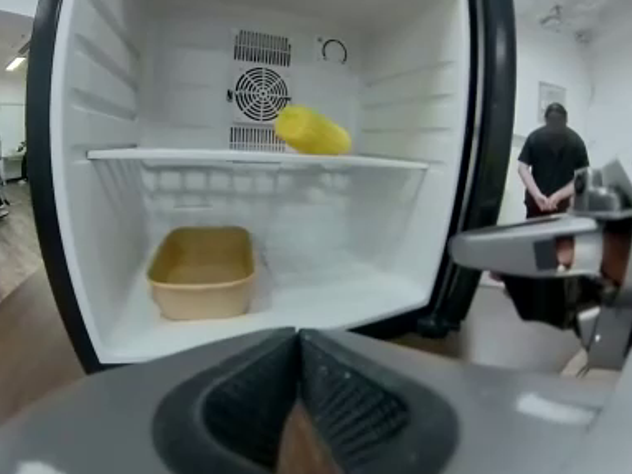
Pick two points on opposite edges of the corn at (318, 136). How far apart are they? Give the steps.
Real size ≈ 9.2 cm
Edges: (277, 116), (348, 151)
Size in the image = √((348 − 277)² + (151 − 116)²) = 79 px
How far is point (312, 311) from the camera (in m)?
0.287
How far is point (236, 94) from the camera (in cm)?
35.8
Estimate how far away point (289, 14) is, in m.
0.346
